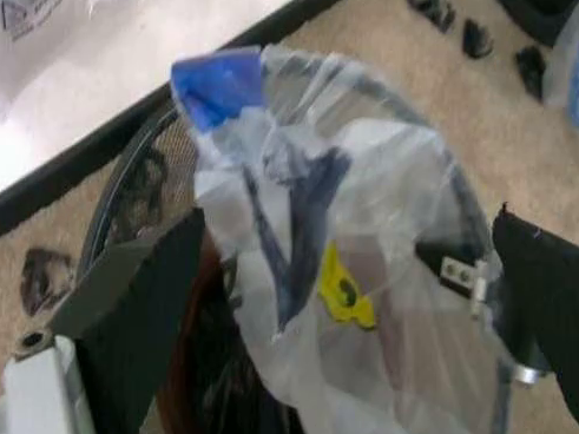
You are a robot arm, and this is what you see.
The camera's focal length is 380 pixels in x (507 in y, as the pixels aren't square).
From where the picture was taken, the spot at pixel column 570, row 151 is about 0.609 meters away.
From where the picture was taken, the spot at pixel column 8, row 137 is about 0.430 meters away.
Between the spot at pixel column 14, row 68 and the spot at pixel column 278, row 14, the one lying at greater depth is the spot at pixel column 278, row 14.
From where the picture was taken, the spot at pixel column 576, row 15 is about 0.566 meters away.
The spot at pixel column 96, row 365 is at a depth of 0.078 meters.
